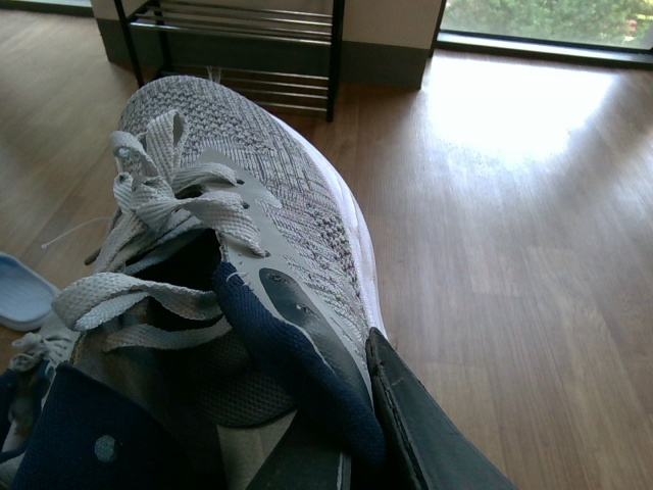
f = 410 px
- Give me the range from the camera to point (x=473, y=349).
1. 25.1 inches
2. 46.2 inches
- 1
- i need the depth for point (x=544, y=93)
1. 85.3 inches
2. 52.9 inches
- 2
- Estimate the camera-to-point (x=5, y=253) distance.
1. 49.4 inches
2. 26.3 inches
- 2
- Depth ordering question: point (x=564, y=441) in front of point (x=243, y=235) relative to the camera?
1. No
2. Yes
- 1
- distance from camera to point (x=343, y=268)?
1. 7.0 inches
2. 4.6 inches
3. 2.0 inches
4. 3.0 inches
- 2
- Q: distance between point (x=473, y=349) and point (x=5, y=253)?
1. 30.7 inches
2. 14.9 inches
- 1
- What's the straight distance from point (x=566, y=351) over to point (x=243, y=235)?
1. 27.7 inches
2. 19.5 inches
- 1
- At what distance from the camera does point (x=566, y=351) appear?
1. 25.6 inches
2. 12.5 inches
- 1
